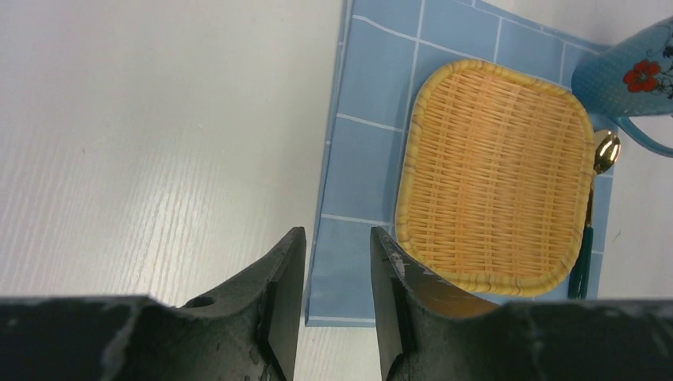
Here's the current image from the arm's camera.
Could you estimate how far the blue checked cloth at (361, 159) is from the camera? Tell me briefly.
Around 0.287 meters.
Is the point at (351, 210) less than 0.19 meters out from the lens?
No
The point at (279, 53) — depth? Tell me briefly.
Somewhere near 0.267 meters.
Tell me if the point at (386, 35) is nearer to the camera than 0.18 meters.
No
How far back from the lens is the point at (142, 55)? Tell me briefly.
Approximately 0.240 meters.
Estimate the camera's range to the point at (91, 31). Answer in a sentence.
I'd estimate 0.230 meters.
Tell me how far it is between the blue checked cloth at (361, 159) and the point at (386, 35). Tell me briefly.
Roughly 0.109 meters in a straight line.
From the camera, how far is the point at (171, 54)? Tell me briefly.
Roughly 0.245 meters.
